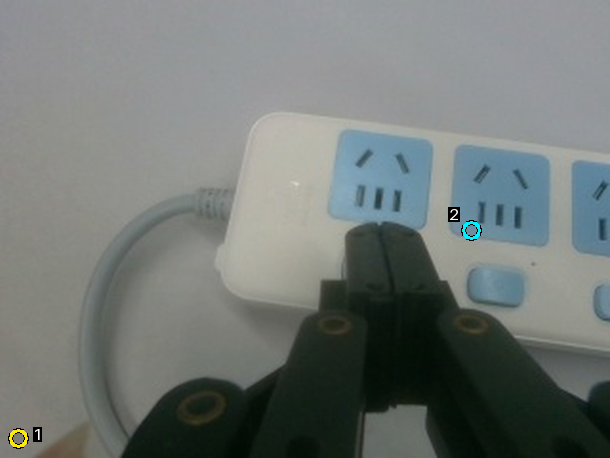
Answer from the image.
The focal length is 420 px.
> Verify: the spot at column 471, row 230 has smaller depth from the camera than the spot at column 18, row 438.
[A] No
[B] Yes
B
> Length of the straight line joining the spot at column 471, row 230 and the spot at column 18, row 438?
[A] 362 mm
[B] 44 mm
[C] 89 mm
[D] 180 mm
D
